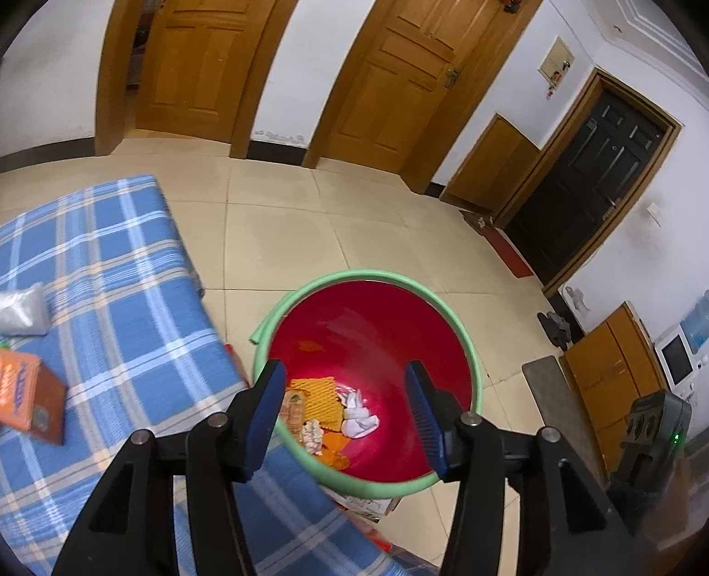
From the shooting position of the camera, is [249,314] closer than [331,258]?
Yes

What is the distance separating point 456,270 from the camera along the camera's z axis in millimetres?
1521

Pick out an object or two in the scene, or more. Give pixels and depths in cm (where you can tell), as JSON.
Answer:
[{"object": "red basin", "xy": [375, 329], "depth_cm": 39.4}, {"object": "silvery packet", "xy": [19, 308]}, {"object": "blue plaid tabletop", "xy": [123, 275], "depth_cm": 17.4}, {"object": "orange carton", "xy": [26, 395]}]

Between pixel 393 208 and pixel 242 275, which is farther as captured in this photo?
pixel 393 208

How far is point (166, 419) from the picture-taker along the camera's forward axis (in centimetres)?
13.0

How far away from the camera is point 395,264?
1.310 m

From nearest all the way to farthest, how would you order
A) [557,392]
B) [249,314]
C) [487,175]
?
[249,314]
[557,392]
[487,175]

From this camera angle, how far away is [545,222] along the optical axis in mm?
2053

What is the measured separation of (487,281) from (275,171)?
1425 mm

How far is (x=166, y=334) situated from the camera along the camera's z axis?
0.540 feet

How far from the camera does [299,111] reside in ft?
4.301

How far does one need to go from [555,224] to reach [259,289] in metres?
2.400

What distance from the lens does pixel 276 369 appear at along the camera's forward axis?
108 millimetres

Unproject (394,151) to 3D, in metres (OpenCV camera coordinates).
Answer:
(0.313, -1.049, 1.966)

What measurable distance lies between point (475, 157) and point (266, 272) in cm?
182.1

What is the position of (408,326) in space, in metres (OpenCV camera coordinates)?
(0.072, 0.051, 0.368)

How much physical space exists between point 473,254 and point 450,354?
1.625 m

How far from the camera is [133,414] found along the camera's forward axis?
0.120 meters
